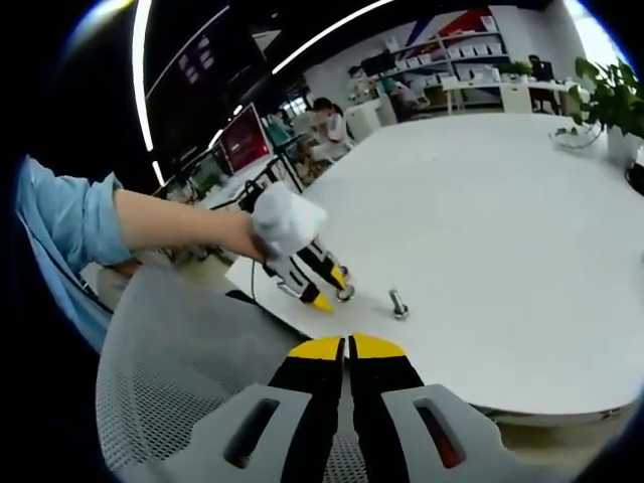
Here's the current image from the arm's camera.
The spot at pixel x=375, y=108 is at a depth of 322 centimetres.
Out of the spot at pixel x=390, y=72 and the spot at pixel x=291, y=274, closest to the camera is the spot at pixel x=291, y=274.
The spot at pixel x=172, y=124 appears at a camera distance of 291 centimetres.
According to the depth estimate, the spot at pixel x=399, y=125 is 109 centimetres from the camera.
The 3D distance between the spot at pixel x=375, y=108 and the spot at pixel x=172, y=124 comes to 410 centimetres.
